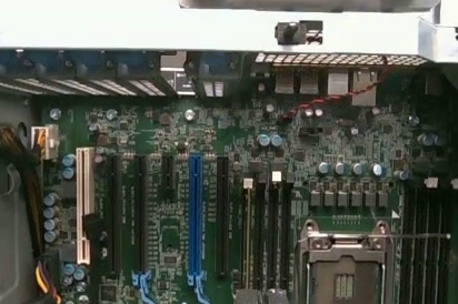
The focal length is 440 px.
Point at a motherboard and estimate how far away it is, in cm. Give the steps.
Pixel: (185, 204)
Endpoints: (44, 234), (452, 211)
Span in the image = sqrt((452 - 44)^2 + (234 - 211)^2) = 409 px
True span: about 31.1 cm
Depth = focal length * true span / span in the image = 440 * 31.1 / 409 = 33.5 cm
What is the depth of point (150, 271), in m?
0.336
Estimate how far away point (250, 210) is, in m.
0.333
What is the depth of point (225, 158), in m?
0.324
